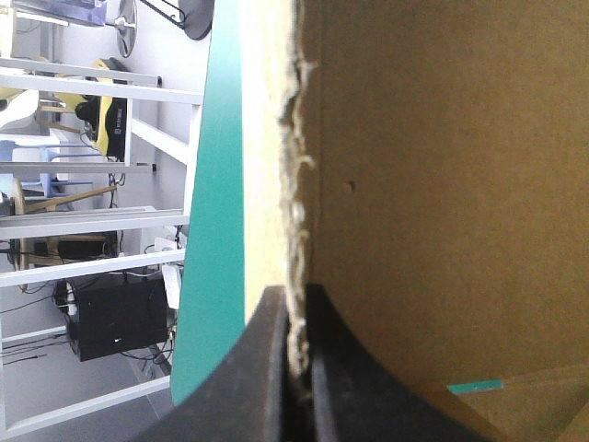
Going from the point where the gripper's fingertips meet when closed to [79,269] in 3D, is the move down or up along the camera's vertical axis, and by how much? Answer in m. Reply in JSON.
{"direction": "down", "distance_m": 0.291}

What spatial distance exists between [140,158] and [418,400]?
3616mm

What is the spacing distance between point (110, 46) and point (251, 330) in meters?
4.180

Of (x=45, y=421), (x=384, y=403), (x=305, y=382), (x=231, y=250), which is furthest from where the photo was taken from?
(x=45, y=421)

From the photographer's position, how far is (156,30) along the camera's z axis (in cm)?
313.2

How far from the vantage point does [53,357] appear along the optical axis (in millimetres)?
2924

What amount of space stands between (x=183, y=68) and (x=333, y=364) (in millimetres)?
2944

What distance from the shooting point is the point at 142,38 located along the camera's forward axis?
337.5 cm

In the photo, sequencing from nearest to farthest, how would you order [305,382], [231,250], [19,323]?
[305,382] → [231,250] → [19,323]

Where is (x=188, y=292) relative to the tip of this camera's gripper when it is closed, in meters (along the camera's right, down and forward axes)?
(-0.148, 0.102, 0.529)

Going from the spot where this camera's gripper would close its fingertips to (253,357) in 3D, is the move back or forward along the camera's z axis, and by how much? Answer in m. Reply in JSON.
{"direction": "back", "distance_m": 0.038}

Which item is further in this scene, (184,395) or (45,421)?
(45,421)

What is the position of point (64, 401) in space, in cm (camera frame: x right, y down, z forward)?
(-132.0, 118.3, 268.4)

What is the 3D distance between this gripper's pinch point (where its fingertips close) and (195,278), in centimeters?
52.8

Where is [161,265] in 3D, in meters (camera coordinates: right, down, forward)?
(-0.746, 0.387, 2.628)

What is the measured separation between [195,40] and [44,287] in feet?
6.613

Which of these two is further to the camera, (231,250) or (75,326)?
(75,326)

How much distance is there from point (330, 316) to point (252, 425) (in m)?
0.038

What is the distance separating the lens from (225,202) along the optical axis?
0.537 metres

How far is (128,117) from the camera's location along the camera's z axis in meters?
3.195

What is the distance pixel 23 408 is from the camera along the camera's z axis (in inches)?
100.03

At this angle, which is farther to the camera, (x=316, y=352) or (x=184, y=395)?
(x=184, y=395)

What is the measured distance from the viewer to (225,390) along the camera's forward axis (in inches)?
2.84

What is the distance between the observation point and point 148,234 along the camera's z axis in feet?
9.984

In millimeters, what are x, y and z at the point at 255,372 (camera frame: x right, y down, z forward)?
(-6, 29, 77)

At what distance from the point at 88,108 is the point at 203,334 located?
10.687 ft

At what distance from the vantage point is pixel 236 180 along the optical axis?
51.1 cm
